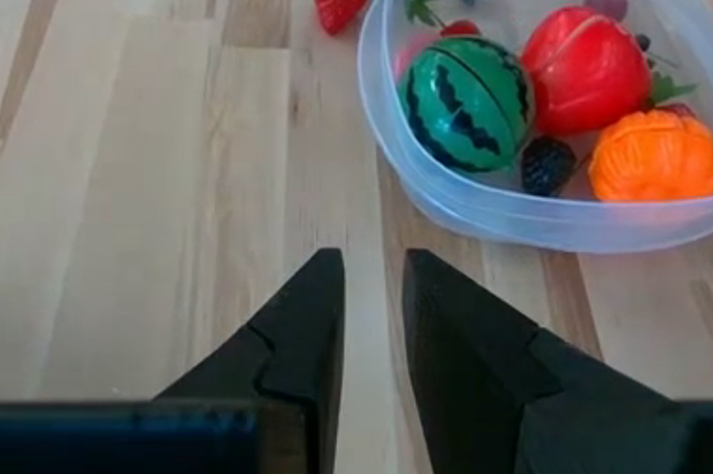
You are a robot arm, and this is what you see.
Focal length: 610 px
Held up as a printed transparency and seen from its reverse side, which side of the red tomato at pixel 586,68 would the striped green melon be on, left or right?
A: left B: right
B
If I poke the left side of the striped green melon, as seen in the image, does it move closer to the red tomato at pixel 586,68?
A: no B: yes
B
Cropping in from just one edge, from which edge, top or bottom, would the tupperware survive longer than the red tomato at pixel 586,68?
A: top B: bottom
A
Between the tupperware and the image centre, which has the smaller pixel x-coordinate, the centre or the object?
A: the object B: the centre
B
